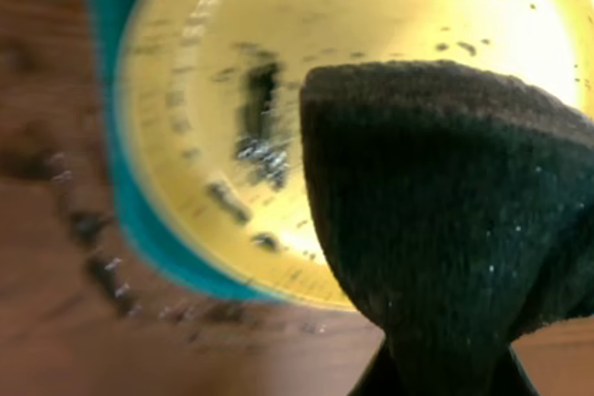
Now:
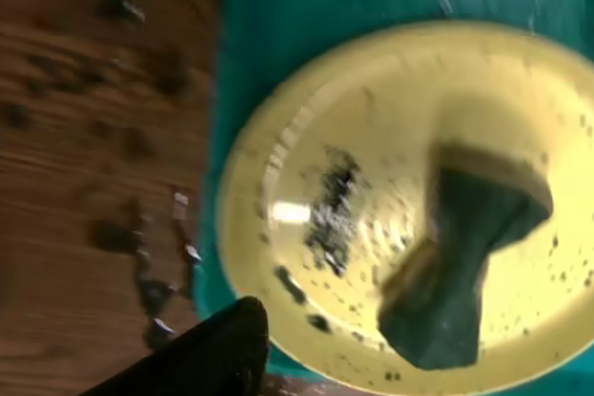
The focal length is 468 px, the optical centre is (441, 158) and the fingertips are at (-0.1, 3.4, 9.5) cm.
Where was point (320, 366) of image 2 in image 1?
[272, 284]
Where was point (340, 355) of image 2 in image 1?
[294, 272]
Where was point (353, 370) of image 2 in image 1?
[309, 286]
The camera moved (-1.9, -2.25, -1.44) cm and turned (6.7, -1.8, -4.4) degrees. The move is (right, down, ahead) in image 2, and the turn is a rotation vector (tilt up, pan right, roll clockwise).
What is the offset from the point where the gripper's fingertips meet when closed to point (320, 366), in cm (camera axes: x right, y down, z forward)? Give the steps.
In image 1: (272, 284)
Lens distortion: small
With the camera's turn undone = (272, 284) rotated by (-6.7, 1.8, 4.4) degrees = (271, 330)
Parallax in x = 271 - 320 = -49 px
Pixels from centre = 271 - 441 = -170 px
Depth = (focal length * move right - pixels from centre * move ahead) / parallax = (468 * (-1.9) - (-170) * (-1.44)) / (-49) = (-889.2 - 244.8) / (-49) = -1134 / (-49) = 23.1 cm
Right of the camera = (x - centre x) * depth / focal length = (320 - 441) * 23.1 / 468 = -6.0 cm
Down from the camera = (y - centre y) * depth / focal length = (366 - 158) * 23.1 / 468 = 10.3 cm
Offset = (right, down, depth) - fingertips = (-6.0, 10.3, 23.1) - (-0.1, 3.4, 9.5) = (-5.9, 6.9, 13.6) cm
Between the fingers? no
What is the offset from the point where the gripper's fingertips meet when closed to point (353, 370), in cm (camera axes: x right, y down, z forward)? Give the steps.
In image 1: (309, 286)
Lens distortion: small
With the camera's turn undone = (309, 286) rotated by (-6.7, 1.8, 4.4) degrees = (308, 335)
Parallax in x = 308 - 353 = -45 px
Pixels from centre = 308 - 441 = -133 px
Depth = (focal length * move right - pixels from centre * move ahead) / parallax = (468 * (-1.9) - (-133) * (-1.44)) / (-45) = (-889.2 - 191.52) / (-45) = -1080.72 / (-45) = 24.0 cm
Right of the camera: about -4.6 cm
Down from the camera: about 11.0 cm
Offset = (right, down, depth) - fingertips = (-4.6, 11.0, 24.0) - (-0.1, 3.4, 9.5) = (-4.5, 7.6, 14.5) cm
Between the fingers? no
